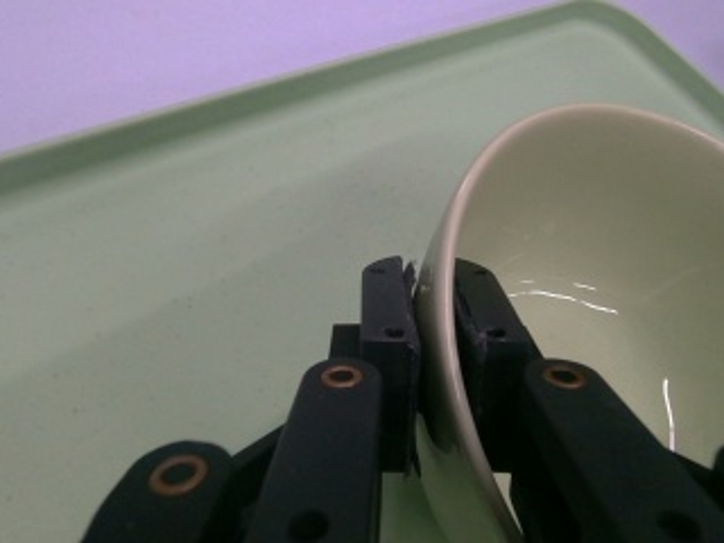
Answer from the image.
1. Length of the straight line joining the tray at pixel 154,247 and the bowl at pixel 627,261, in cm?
13.6 cm.
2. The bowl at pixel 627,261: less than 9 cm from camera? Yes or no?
No.
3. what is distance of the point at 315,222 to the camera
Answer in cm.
15.4 cm.
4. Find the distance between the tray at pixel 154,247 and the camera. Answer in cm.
13.6 cm.
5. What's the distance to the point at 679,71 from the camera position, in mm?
254 mm.
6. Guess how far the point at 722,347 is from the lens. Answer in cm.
13.2 cm.
